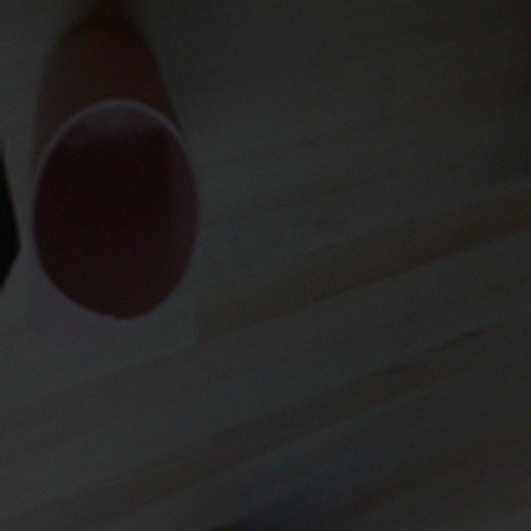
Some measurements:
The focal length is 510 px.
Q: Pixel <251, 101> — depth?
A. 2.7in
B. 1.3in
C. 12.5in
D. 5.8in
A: C
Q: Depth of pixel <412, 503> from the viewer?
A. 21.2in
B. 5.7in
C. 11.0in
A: A
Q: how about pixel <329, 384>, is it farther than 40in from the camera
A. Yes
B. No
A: B
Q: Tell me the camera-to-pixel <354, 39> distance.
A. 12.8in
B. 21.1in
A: A
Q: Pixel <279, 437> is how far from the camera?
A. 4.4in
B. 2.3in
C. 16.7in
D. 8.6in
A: C
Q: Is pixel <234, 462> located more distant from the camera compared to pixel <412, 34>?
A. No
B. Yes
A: B
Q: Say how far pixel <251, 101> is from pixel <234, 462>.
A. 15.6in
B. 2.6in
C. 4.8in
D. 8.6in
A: D
